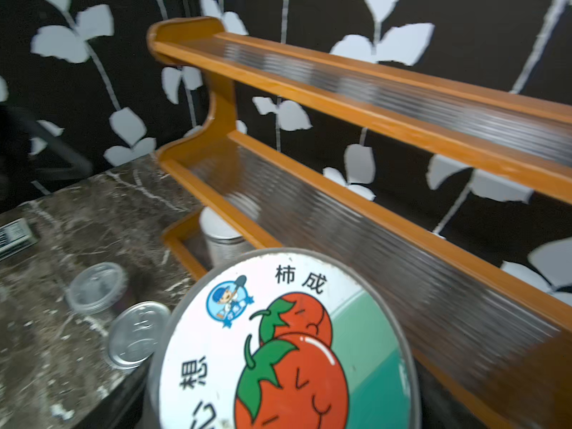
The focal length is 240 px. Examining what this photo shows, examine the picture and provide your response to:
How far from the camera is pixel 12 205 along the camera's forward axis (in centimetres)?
53.2

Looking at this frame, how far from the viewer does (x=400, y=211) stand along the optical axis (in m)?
0.53

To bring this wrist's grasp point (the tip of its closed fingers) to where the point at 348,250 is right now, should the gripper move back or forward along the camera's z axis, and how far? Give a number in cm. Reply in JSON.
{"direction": "forward", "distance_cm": 16.5}

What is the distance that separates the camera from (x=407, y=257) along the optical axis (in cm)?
25.5

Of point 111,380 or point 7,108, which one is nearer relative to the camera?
point 7,108

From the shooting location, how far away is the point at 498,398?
0.563ft

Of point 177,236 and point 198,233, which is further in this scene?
point 198,233

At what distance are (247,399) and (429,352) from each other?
0.18 meters

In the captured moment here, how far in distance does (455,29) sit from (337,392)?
451mm

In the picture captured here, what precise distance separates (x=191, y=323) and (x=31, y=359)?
413 mm

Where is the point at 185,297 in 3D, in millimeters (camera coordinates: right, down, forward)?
(-38, 29, 88)

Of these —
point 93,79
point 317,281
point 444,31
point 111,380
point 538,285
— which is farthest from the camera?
point 93,79

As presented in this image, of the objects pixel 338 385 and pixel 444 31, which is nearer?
pixel 338 385

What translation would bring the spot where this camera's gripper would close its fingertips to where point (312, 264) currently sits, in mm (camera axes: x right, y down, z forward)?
(13, -34, 1)

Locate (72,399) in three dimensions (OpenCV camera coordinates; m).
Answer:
(-0.263, 0.213, 0.279)

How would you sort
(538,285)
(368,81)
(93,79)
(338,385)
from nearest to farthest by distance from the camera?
(338,385)
(368,81)
(538,285)
(93,79)

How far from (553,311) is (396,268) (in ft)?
0.41

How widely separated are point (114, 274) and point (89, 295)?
3.6 centimetres

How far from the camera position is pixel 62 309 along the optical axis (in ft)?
1.17

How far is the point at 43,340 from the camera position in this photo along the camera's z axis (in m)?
0.32

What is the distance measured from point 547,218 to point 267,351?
0.49m

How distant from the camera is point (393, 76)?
0.21 meters

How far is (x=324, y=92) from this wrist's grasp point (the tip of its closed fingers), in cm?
16.0

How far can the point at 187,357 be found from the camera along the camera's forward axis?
0.242 ft

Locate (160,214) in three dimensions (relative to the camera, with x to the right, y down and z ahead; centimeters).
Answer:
(-27.2, 0.1, 50.7)

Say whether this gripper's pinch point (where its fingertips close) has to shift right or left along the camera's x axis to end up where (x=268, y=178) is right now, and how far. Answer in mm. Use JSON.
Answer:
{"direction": "left", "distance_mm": 23}

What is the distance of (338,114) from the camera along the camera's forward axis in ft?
0.55
